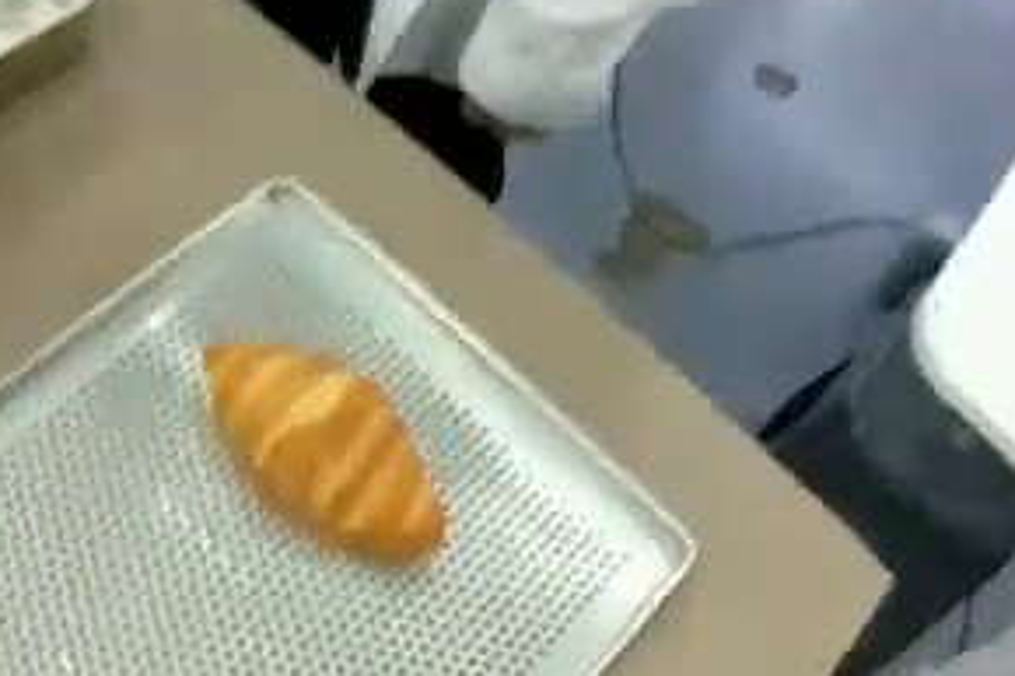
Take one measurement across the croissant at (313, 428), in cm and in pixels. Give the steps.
Physical size ≈ 12.4 cm
Opposite edges: (259, 344), (400, 562)
Size in pixels = √((400 - 259)² + (562 - 344)²) = 260 px
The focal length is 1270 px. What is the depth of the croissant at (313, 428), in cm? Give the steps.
Distance from the camera = focal length · physical size / size in pixels = 1270 · 12.4 / 260 = 60.6 cm
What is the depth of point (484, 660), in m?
0.60
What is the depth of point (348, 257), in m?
0.68
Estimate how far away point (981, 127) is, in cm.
220.9
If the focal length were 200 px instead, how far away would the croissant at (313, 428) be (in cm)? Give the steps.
Distance from the camera = focal length · physical size / size in pixels = 200 · 12.4 / 260 = 9.5 cm
